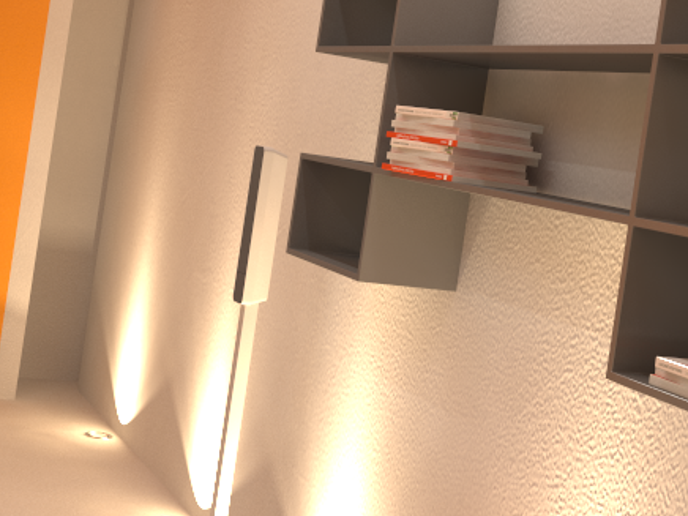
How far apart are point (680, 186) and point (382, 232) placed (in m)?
1.06

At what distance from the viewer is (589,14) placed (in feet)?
9.43

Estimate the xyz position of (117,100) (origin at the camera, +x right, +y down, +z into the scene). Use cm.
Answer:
(-110, -77, 679)

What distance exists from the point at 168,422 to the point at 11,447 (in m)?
0.66

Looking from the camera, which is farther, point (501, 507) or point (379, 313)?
point (379, 313)

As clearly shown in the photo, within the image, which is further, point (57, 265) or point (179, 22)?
point (57, 265)

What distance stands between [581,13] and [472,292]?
2.31 feet

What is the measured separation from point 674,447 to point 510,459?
568 millimetres

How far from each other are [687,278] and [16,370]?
4507mm

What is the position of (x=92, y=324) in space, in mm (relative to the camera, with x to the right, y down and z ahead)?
(-1175, 306, 6592)

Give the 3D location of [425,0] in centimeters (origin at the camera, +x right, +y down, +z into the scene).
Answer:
(19, -59, 317)

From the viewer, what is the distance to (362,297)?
3793mm

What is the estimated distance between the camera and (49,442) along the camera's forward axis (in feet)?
18.5

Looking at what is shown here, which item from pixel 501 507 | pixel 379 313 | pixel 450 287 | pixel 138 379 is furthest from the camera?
pixel 138 379

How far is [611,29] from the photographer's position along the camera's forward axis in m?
2.79

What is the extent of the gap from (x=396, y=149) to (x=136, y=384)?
2.98 metres

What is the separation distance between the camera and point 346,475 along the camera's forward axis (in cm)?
377

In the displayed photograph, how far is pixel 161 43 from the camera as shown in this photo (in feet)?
19.7

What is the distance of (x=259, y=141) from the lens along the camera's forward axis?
470 centimetres

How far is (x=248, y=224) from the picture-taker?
13.0 ft

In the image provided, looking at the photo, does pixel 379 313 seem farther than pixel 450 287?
Yes

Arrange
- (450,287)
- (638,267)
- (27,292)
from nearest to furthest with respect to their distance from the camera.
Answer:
(638,267) < (450,287) < (27,292)

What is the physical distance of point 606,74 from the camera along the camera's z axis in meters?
2.80
